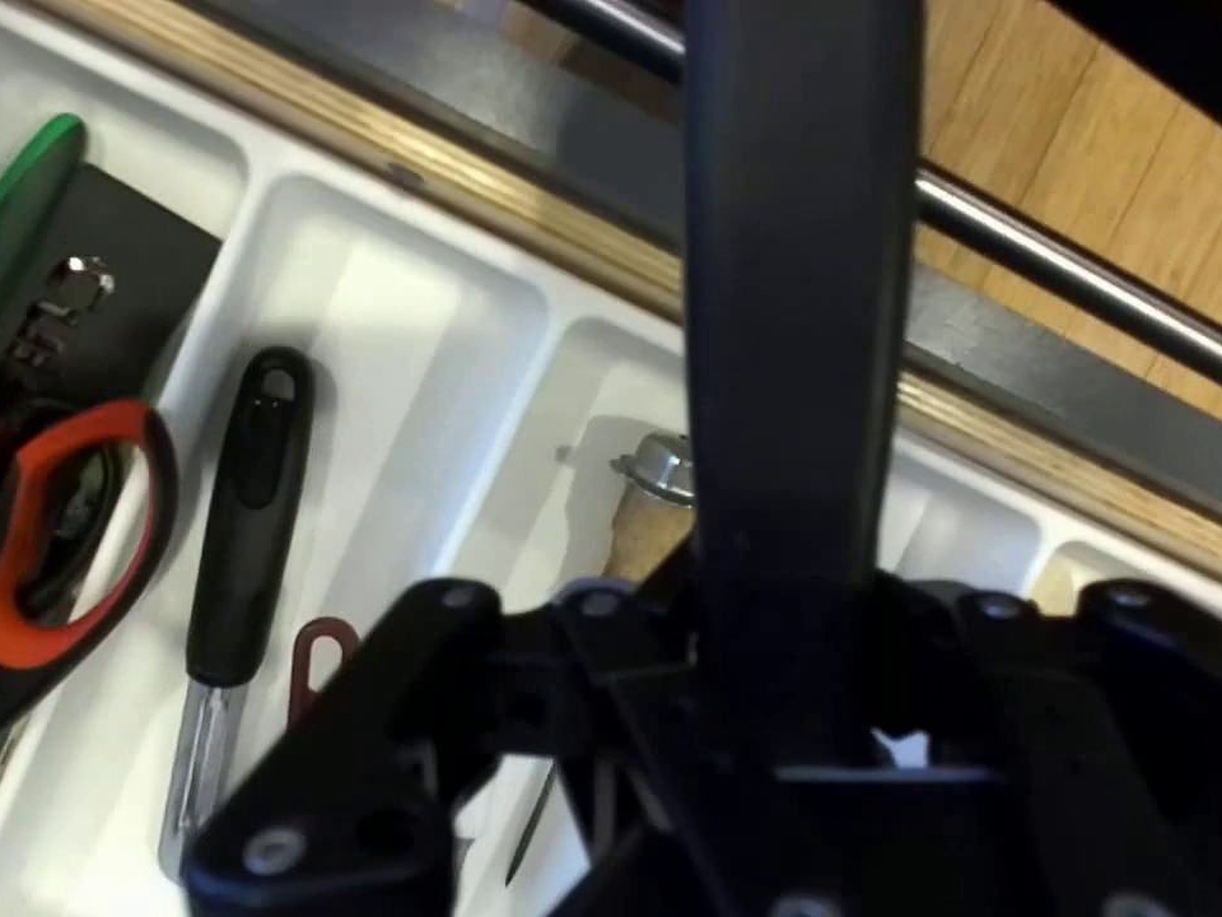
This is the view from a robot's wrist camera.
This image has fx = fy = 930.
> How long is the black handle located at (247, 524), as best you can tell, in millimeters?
Looks like 115 millimeters.
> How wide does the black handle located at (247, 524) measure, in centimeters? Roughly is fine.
Approximately 3 centimeters.
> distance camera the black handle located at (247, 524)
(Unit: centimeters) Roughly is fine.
Somewhere near 31 centimeters.
